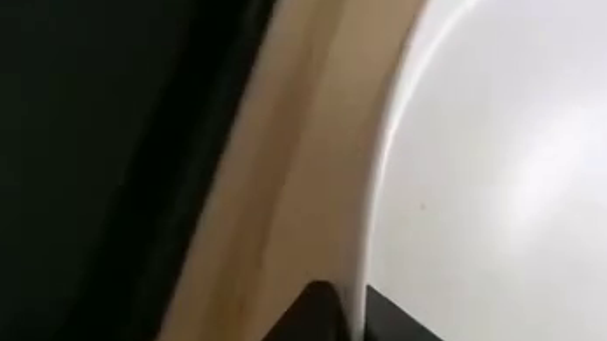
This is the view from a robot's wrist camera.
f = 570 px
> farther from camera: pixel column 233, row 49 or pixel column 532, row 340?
It would be pixel column 233, row 49.
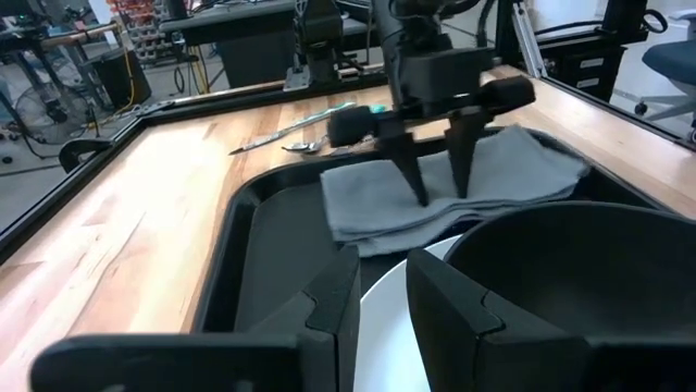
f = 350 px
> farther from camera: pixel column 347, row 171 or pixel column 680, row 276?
It would be pixel column 347, row 171.
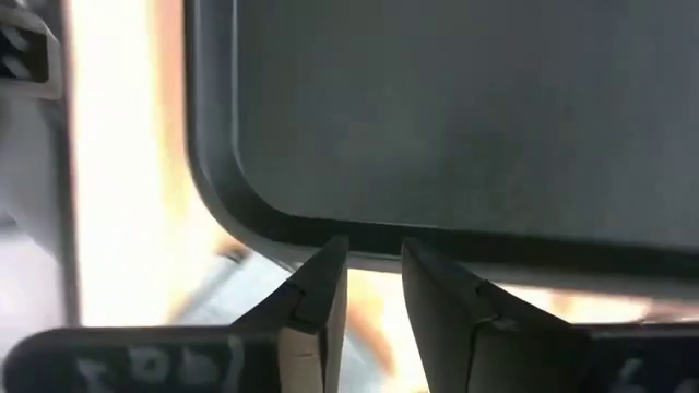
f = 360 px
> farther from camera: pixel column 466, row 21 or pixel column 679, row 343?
It would be pixel column 466, row 21.
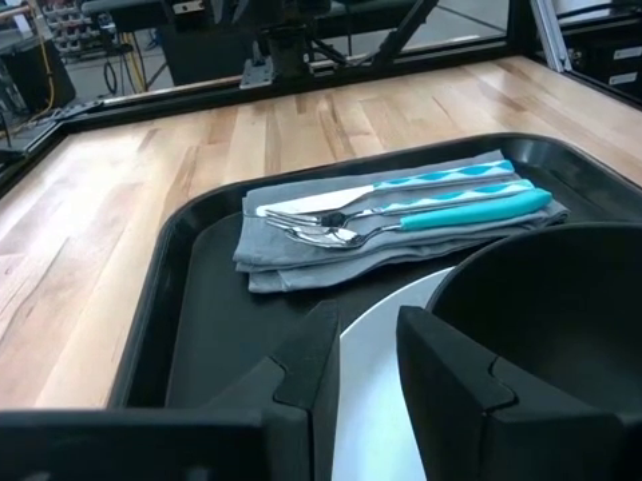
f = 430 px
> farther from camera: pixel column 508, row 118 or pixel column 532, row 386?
It would be pixel column 508, row 118.
